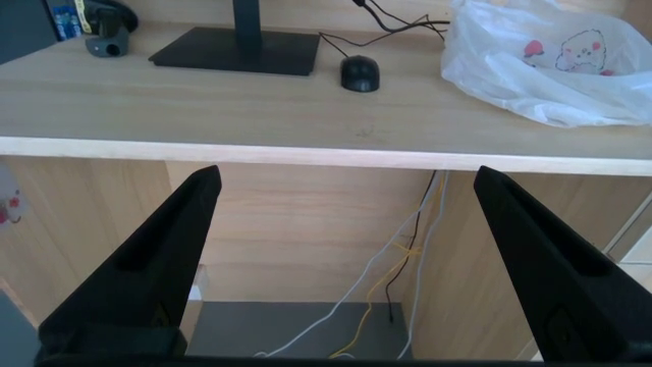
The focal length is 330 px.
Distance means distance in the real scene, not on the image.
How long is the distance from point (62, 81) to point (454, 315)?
88.5 cm

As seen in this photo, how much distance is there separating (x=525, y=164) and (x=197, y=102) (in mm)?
344

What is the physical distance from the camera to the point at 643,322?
2.69 inches

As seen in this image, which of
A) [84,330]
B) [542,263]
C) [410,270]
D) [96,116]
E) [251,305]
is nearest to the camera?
[84,330]

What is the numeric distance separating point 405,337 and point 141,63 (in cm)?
110.3

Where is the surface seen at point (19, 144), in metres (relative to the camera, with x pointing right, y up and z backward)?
(-0.263, 0.043, -0.288)

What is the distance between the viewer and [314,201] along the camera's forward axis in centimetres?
95.1

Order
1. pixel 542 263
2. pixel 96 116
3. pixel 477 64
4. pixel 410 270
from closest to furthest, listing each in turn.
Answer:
1. pixel 542 263
2. pixel 96 116
3. pixel 477 64
4. pixel 410 270

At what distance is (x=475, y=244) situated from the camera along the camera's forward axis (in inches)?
28.79

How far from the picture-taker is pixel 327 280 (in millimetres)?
1175

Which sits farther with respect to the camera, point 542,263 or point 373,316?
point 373,316

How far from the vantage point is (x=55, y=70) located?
42.9cm

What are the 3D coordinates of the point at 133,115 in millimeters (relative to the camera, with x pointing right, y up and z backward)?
(-190, 78, -333)

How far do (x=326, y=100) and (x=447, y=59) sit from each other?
0.189m

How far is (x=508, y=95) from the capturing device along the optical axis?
0.383 metres

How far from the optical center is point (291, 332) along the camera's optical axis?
1143 millimetres

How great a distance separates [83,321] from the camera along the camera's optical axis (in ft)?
0.219

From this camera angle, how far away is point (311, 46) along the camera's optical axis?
545 mm

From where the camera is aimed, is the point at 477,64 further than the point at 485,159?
Yes

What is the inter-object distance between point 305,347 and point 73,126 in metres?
1.005

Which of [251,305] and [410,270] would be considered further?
[251,305]

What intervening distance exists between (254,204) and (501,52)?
0.732 meters

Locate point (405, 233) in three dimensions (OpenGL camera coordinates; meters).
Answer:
(0.252, -0.124, -1.004)
